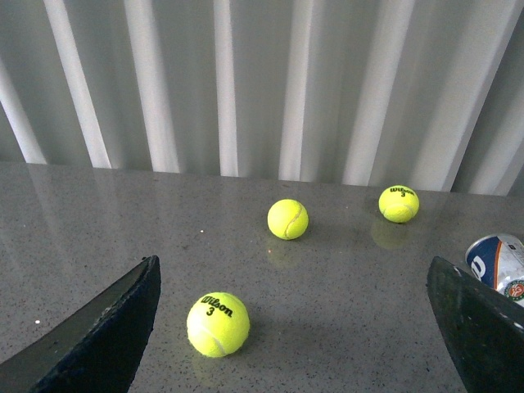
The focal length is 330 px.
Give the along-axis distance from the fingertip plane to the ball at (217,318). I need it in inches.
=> Around 6.0 inches forward.
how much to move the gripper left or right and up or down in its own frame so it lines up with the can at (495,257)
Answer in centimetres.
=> To center the can at (495,257) on the tool axis, the gripper moves 28.9 centimetres to the right and 19.8 centimetres down.
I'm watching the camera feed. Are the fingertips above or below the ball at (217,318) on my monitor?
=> The fingertips appear above the ball at (217,318) in the photo.
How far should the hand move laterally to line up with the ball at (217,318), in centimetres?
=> Roughly 5.4 centimetres to the left for the ball at (217,318).
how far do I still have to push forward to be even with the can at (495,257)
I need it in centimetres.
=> About 24.3 centimetres.
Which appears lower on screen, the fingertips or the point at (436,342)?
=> In the shot, the point at (436,342) appears lower than the fingertips.
